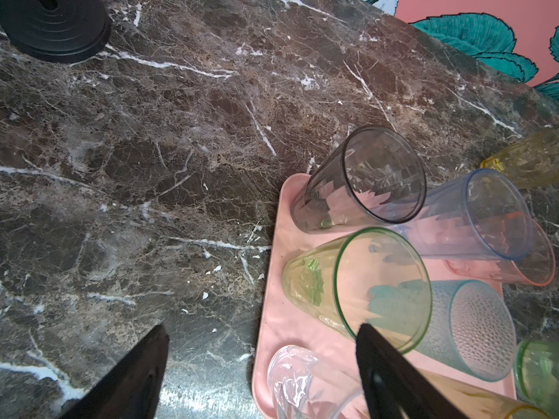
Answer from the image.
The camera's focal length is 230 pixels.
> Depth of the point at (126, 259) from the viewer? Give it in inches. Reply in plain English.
Maybe 9.7 inches.
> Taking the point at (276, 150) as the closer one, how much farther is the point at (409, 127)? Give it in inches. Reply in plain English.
That's about 4.1 inches.
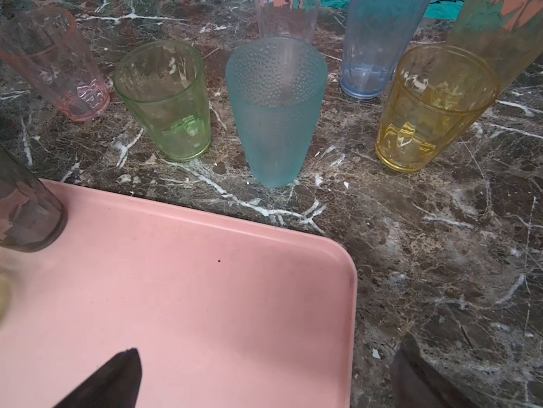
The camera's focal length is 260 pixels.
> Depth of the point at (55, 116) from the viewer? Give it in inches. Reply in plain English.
Maybe 13.8 inches.
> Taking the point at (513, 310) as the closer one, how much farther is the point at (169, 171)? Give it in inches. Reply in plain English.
That's about 2.9 inches.
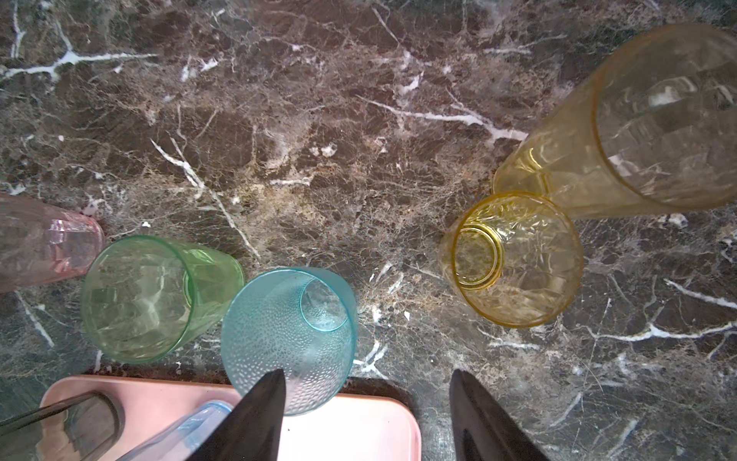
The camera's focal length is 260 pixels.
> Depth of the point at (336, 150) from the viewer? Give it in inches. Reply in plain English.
Maybe 10.6 inches.
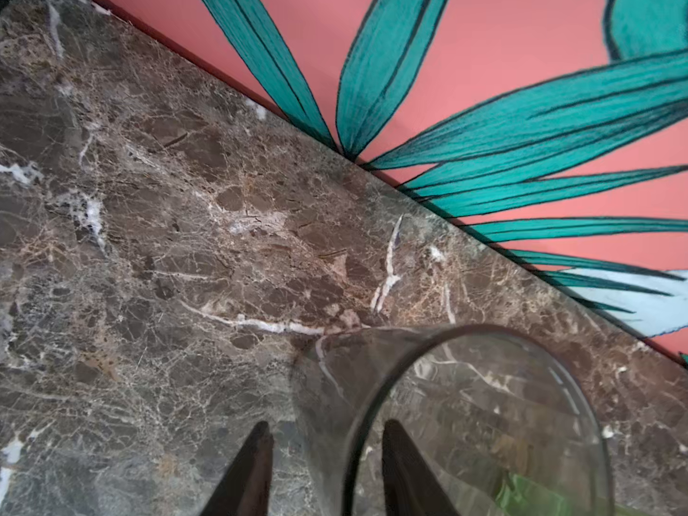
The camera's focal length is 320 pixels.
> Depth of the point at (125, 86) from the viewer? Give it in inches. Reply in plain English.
Maybe 7.8 inches.
